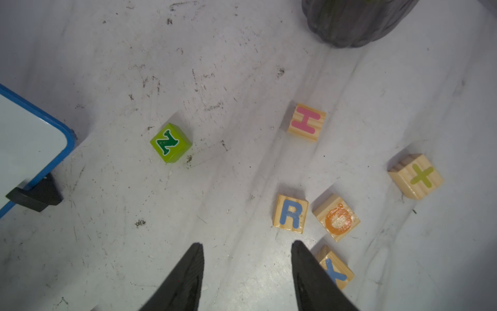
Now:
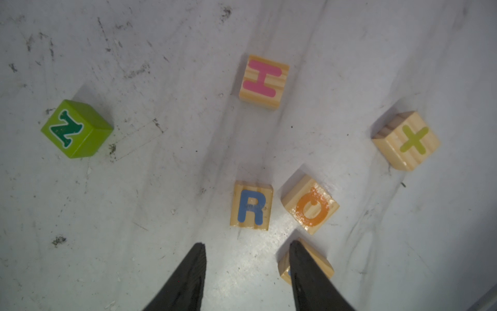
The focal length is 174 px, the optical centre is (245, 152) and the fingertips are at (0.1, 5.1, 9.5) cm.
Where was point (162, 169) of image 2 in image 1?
[223, 178]
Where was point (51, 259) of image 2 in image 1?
[132, 236]
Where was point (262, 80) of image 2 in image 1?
[305, 121]
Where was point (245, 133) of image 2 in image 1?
[287, 157]
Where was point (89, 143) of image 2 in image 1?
[178, 154]
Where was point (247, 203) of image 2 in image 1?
[287, 210]
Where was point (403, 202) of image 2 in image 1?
[414, 226]
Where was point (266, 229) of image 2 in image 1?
[301, 232]
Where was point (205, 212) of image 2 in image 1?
[252, 214]
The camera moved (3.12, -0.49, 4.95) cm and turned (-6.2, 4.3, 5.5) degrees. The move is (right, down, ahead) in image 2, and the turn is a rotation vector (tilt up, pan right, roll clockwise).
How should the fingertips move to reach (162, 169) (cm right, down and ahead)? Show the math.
Same point in image 1: (223, 178)
Lens distortion: small
Without the rotation = (223, 178) rotated by (6.2, -4.3, -5.5) degrees = (212, 162)
Parallax in x = 212 − 162 = 50 px
Pixels from centre = 212 − 245 = -33 px
Depth = (focal length × move right − pixels from centre × move ahead) ÷ parallax = (174 × 3.12 − (-33) × 4.95) ÷ 50 = (542.88 − (-163.35)) ÷ 50 = 706.23 ÷ 50 = 14.1 cm
Right of the camera = (x − centre x) × depth ÷ focal length = (162 − 245) × 14.1 ÷ 174 = -6.7 cm
Down from the camera = (y − centre y) × depth ÷ focal length = (169 − 152) × 14.1 ÷ 174 = 1.4 cm
From the fingertips = (right, down, depth) − fingertips = (-6.7, 1.4, 14.1) − (0.1, 5.1, 9.5) = (-6.8, -3.7, 4.6) cm
Is that point where the fingertips would close? no
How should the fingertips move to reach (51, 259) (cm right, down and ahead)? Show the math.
Same point in image 1: (132, 236)
Lens distortion: small
Without the rotation = (132, 236) rotated by (6.2, -4.3, -5.5) degrees = (127, 228)
Parallax in x = 127 − 51 = 76 px
Pixels from centre = 127 − 245 = -118 px
Depth = (focal length × move right − pixels from centre × move ahead) ÷ parallax = (174 × 3.12 − (-118) × 4.95) ÷ 76 = (542.88 − (-584.1)) ÷ 76 = 1126.98 ÷ 76 = 14.8 cm
Right of the camera ≈ -16.6 cm
Down from the camera ≈ 8.4 cm
From the fingertips = (right, down, depth) − fingertips = (-16.6, 8.4, 14.8) − (0.1, 5.1, 9.5) = (-16.7, 3.3, 5.3) cm
Is that point where the fingertips would close? no
